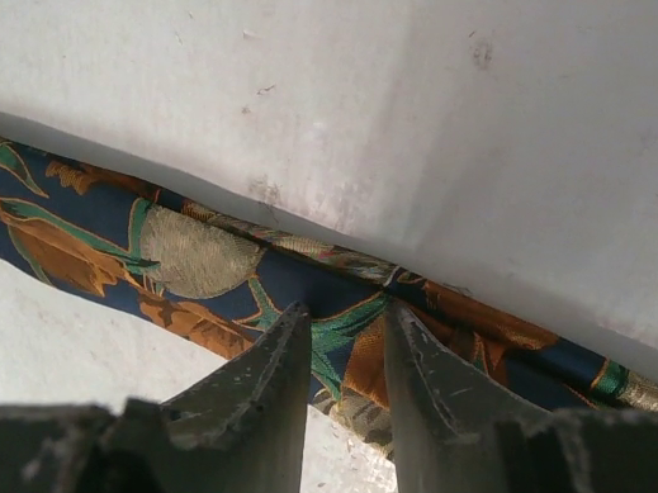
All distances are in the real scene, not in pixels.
Going straight from the spot at (x=66, y=110) to the spot at (x=279, y=80) covers 3.3 inches.
From the viewpoint of this photo, the spot at (x=128, y=327) is 8.6 inches away.
The spot at (x=83, y=266) lies at a distance from the spot at (x=128, y=327) of about 1.4 inches.
